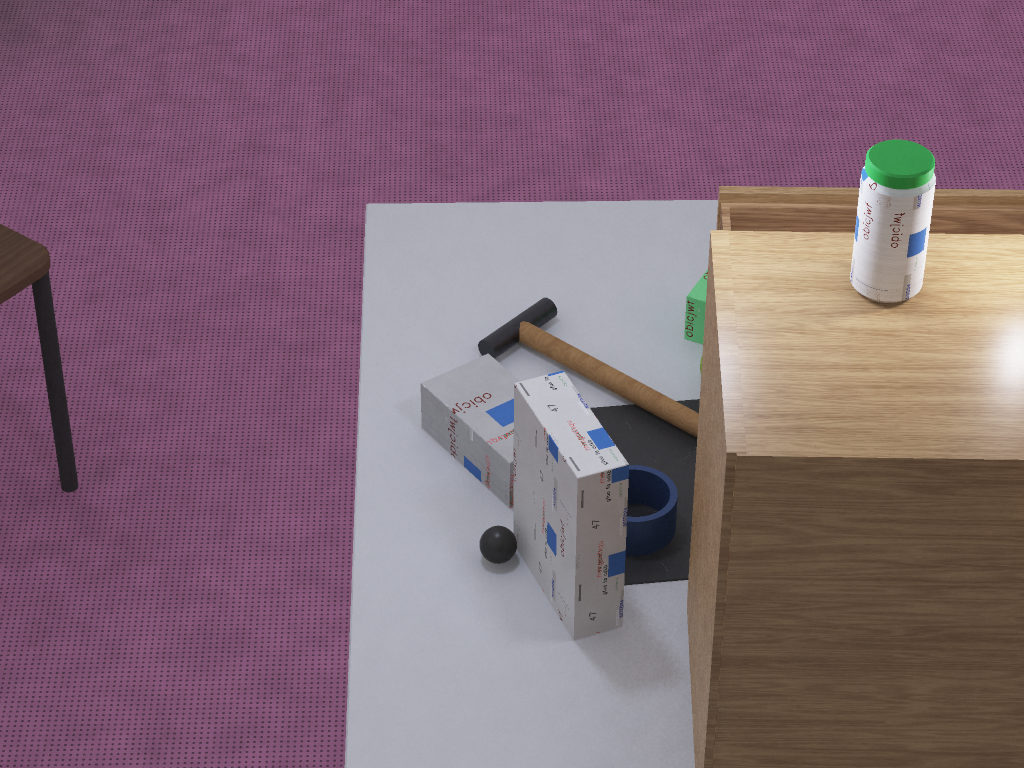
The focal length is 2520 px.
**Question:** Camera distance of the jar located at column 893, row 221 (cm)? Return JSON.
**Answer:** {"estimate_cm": 216}

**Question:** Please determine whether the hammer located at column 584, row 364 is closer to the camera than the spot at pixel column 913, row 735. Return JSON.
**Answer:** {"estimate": false}

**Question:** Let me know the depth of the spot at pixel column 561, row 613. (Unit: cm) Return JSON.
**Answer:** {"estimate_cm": 258}

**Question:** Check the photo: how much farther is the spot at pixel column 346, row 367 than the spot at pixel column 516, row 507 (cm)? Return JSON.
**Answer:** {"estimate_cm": 168}

